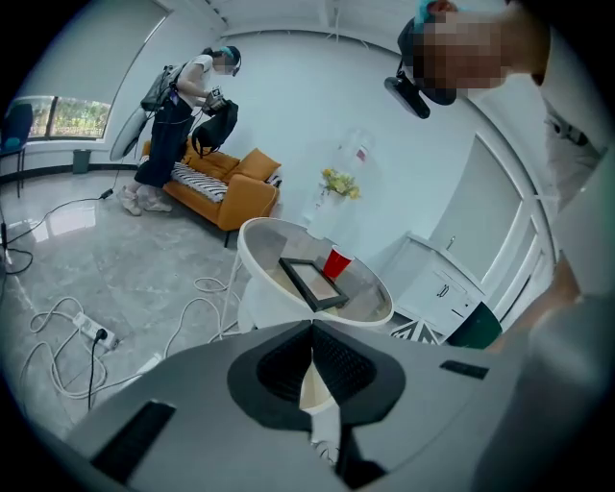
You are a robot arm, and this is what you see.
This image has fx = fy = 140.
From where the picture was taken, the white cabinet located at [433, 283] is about 37.9in away.
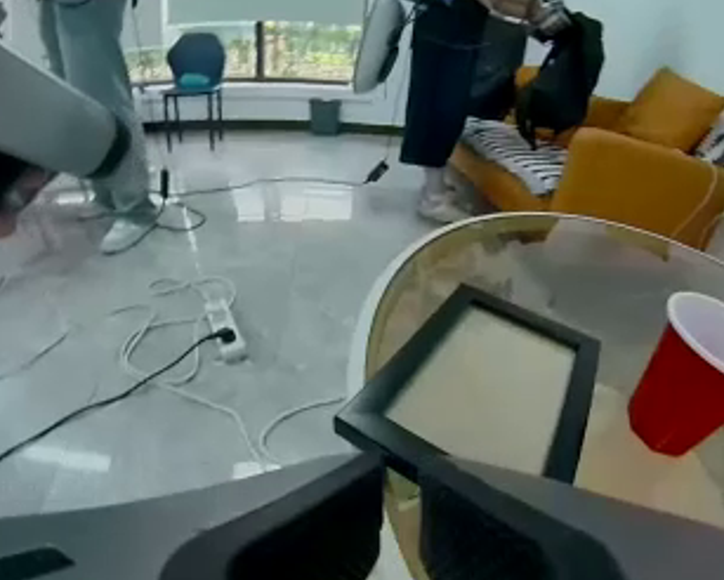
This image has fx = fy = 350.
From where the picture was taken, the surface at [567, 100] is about 37.6in away.
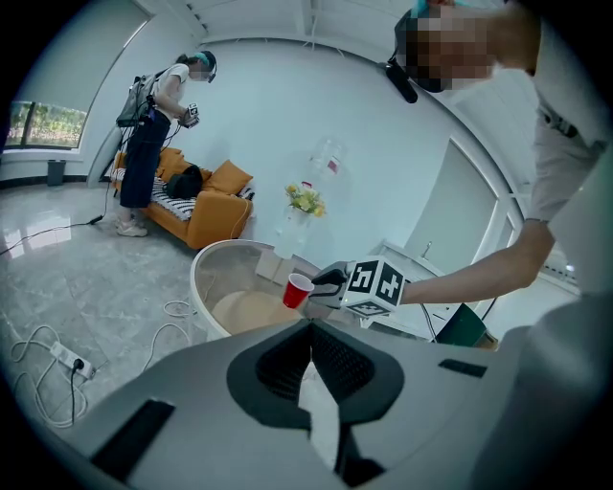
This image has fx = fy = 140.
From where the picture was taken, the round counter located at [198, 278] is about 11.7in away.
